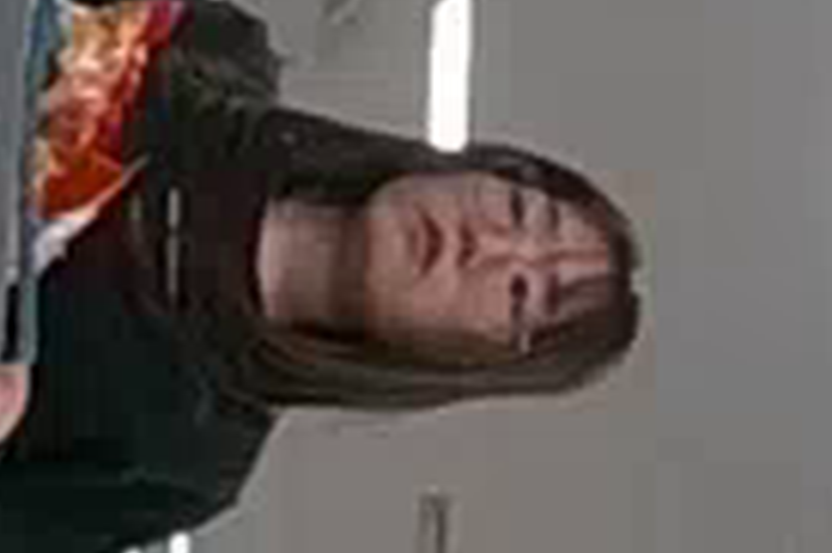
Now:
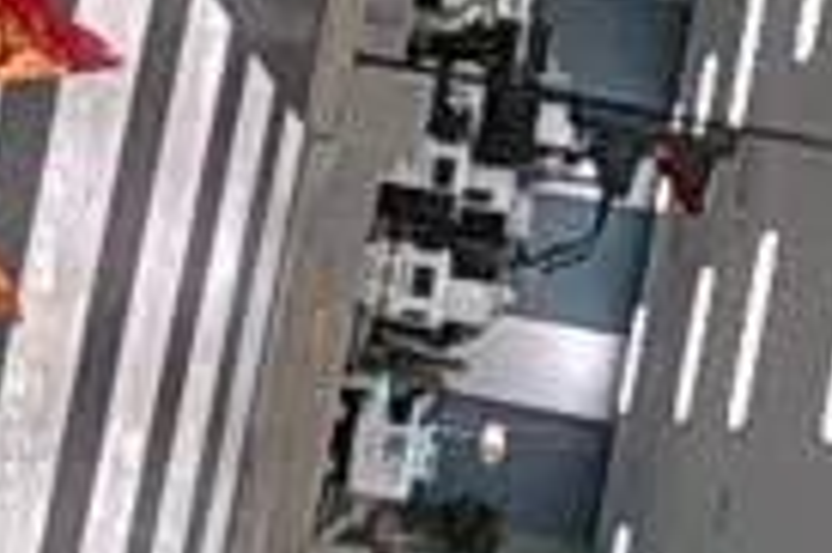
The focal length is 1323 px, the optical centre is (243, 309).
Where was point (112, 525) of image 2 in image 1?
out of view
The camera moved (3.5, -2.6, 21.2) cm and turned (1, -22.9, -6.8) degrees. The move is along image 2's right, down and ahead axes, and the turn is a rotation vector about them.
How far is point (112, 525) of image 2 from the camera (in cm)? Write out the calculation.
In image 1: out of view, so can't triangulate
Depth by eye ≈ 419.6 cm
